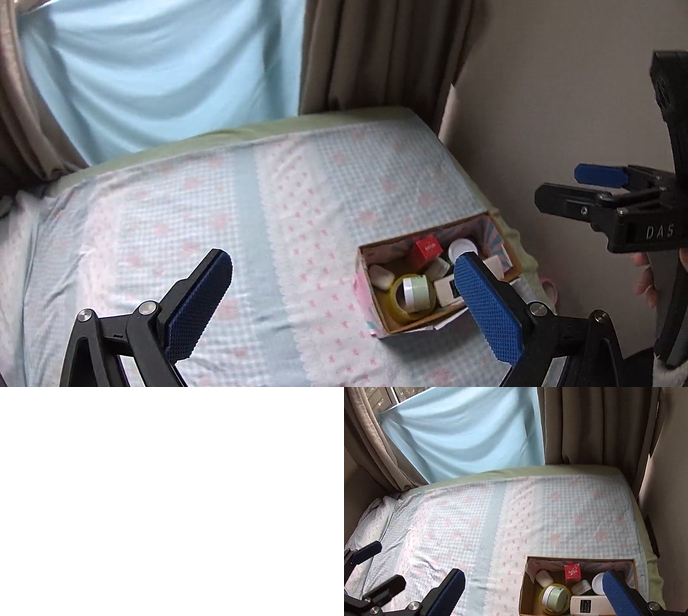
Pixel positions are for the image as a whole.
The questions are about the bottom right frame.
Estimate the camera's range to the bed at (467, 529). Roughly is fine. Write numbers in words.
Answer: six hundred ninety millimetres
In terms of distance to the camera, which is greater: the red carton at (572, 571) or the white case at (544, 577)?
Answer: the white case
I'm curious how wide the red carton at (572, 571) is. Roughly is fine. Write numbers in words.
Answer: forty-three millimetres
Measure how far the white remote at (588, 604) and the red carton at (572, 571) are from each other. Roughly is fine. Write numbers in words.
Answer: one hundred seven millimetres
